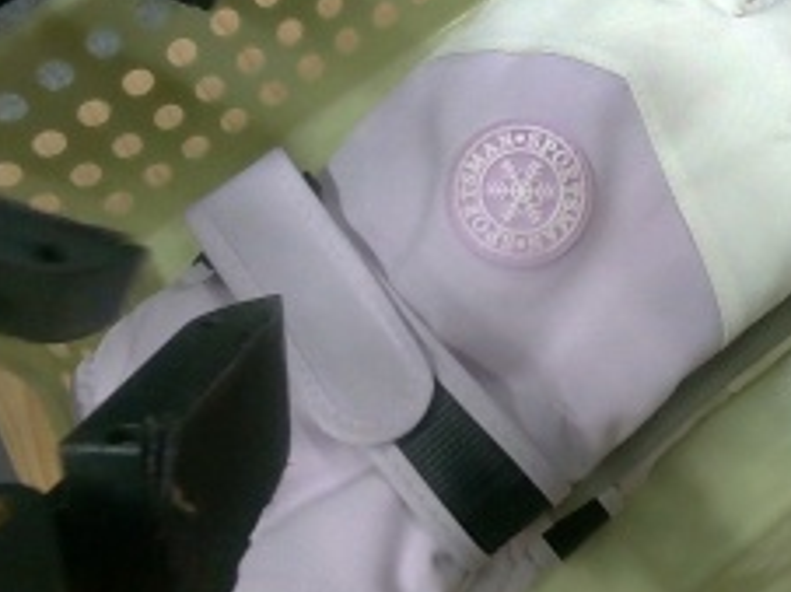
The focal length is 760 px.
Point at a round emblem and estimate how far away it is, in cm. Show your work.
Position in the image: (523, 176)
Edge pixels: (521, 127), (521, 264)
Size in the image = 264 − 127 = 137 px
Physical size ≈ 2.8 cm
Depth = focal length × physical size ÷ size in the image = 760 × 2.8 ÷ 137 = 15.5 cm
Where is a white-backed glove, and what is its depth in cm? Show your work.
Position in the image: (698, 96)
Edge pixels: (389, 99), (670, 387)
Size in the image = √((670 − 389)² + (387 − 99)²) = 402 px
Physical size ≈ 9.0 cm
Depth = focal length × physical size ÷ size in the image = 760 × 9.0 ÷ 402 = 17.0 cm
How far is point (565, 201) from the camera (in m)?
0.153
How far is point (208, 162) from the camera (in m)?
0.246
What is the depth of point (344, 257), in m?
0.156
